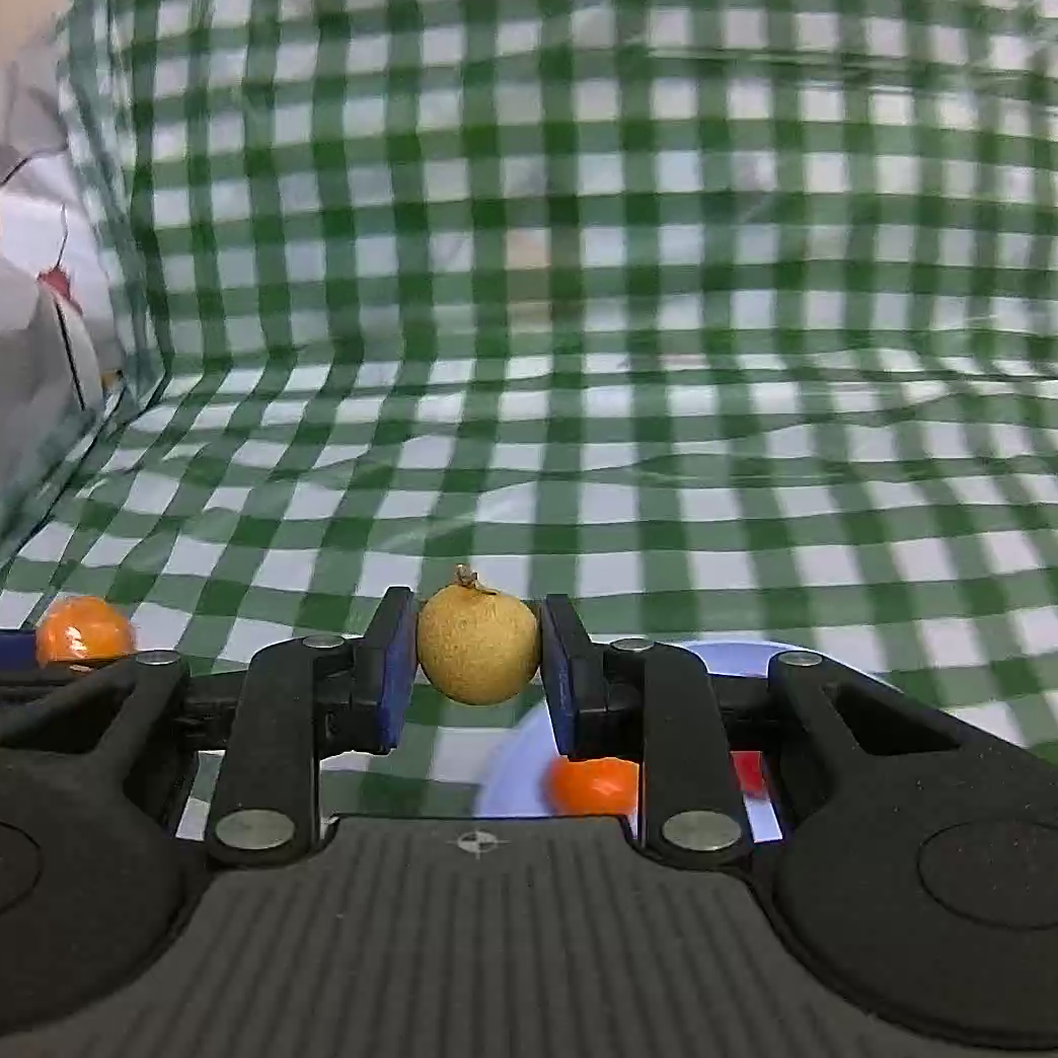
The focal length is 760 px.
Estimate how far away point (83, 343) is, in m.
0.56
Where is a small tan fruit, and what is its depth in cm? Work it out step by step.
Pixel: (476, 645)
Edges: (441, 692), (511, 595)
Apparent size = sqrt((511 - 441)^2 + (692 - 595)^2) = 120 px
True size: about 2.1 cm
Depth = focal length * true size / apparent size = 760 * 2.1 / 120 = 13.3 cm
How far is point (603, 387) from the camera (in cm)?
55.9
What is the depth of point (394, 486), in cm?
48.6
